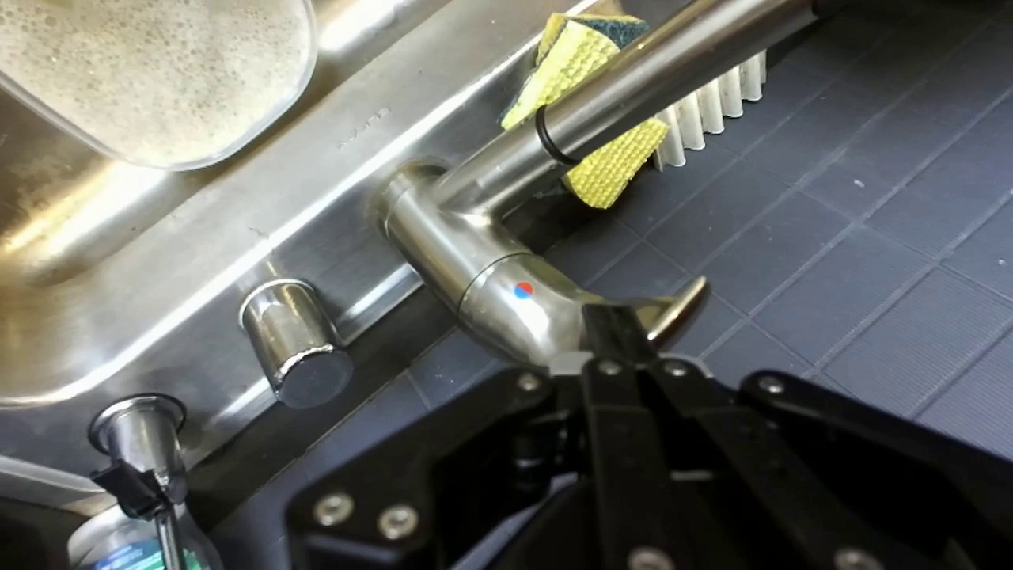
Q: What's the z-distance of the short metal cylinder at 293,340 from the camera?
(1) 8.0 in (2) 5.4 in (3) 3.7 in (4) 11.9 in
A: (4)
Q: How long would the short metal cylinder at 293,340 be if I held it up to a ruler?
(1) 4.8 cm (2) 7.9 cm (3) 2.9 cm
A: (2)
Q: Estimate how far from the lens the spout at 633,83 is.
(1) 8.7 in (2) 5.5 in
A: (1)
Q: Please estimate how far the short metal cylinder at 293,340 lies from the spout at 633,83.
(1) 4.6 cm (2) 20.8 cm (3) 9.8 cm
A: (2)
